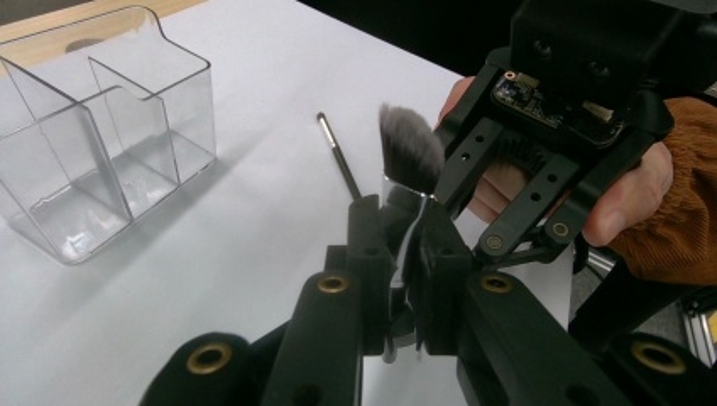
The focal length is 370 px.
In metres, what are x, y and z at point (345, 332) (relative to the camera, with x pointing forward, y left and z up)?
(0.058, 0.002, -0.020)

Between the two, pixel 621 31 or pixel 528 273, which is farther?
pixel 528 273

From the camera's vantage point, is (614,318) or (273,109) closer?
(273,109)

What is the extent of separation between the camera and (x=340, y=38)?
1.560 ft

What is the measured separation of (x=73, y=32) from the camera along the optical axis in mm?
209

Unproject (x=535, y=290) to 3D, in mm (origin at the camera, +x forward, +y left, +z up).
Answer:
(291, -140, -69)

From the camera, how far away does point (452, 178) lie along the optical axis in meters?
0.14

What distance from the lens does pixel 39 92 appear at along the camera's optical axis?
185mm

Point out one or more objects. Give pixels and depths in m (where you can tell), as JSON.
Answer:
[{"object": "thin dark stick", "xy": [339, 158], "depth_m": 0.328}, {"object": "makeup brush", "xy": [410, 153]}]

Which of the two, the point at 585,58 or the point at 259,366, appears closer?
the point at 259,366

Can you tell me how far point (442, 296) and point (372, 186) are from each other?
0.25m

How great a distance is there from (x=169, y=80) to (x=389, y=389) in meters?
0.25

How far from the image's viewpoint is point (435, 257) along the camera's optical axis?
7.4cm

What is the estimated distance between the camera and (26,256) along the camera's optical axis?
0.22 metres

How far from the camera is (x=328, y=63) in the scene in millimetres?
432

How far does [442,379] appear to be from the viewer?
229 millimetres

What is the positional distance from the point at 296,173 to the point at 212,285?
0.384 ft

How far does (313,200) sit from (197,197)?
88 millimetres
